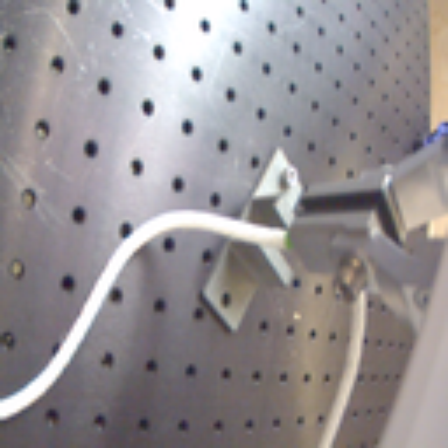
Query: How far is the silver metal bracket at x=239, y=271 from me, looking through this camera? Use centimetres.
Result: ~21.2 centimeters
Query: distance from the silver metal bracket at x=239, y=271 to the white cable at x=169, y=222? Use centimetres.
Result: ~5.5 centimeters
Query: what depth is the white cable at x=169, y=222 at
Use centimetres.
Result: ~17.4 centimeters
